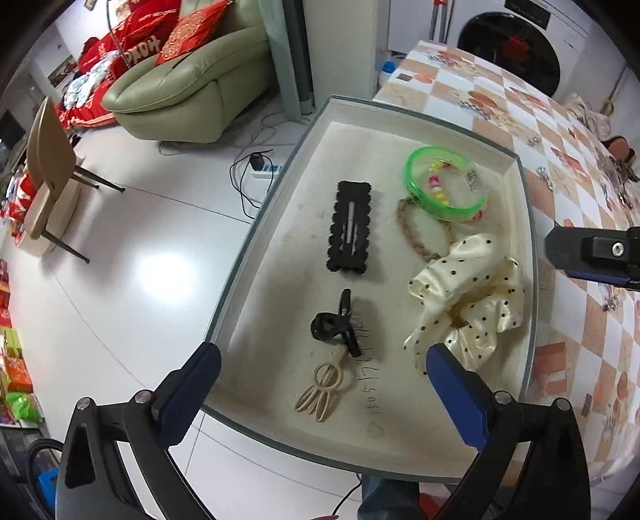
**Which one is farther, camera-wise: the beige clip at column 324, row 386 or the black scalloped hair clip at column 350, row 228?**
the black scalloped hair clip

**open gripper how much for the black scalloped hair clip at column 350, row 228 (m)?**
0.029 m

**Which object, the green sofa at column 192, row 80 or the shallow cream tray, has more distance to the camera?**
the green sofa

